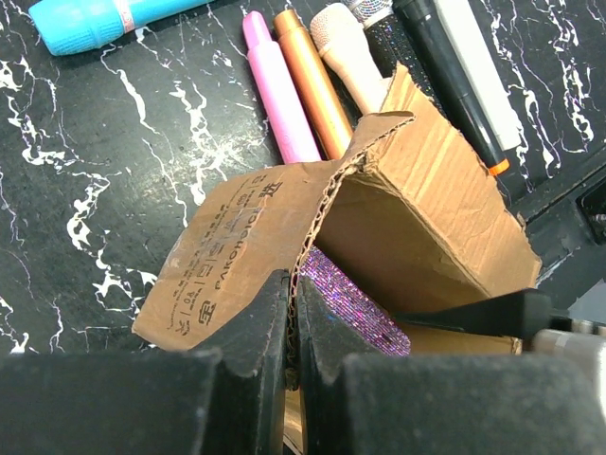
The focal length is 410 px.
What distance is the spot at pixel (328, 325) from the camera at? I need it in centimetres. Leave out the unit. 9.3
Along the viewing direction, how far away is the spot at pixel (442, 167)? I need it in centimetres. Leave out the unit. 24.5
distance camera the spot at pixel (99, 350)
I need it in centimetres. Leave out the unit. 34.5
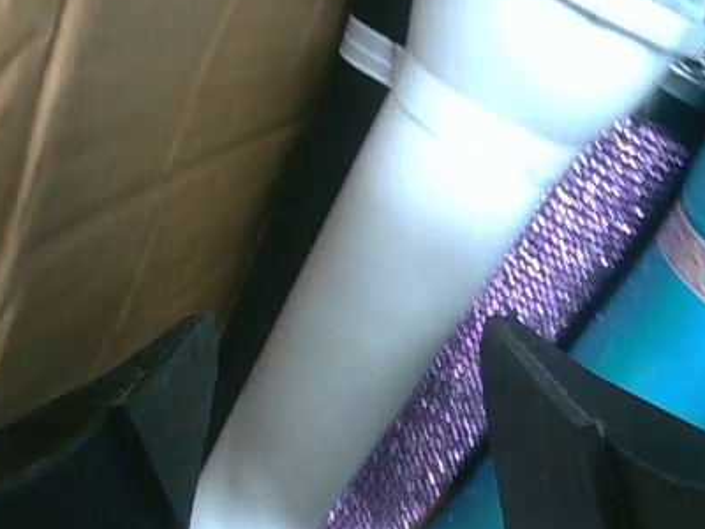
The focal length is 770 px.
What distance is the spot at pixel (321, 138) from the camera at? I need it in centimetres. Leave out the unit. 19.2
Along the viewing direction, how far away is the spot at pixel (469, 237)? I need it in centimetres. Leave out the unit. 14.4
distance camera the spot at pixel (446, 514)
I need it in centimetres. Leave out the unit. 22.0
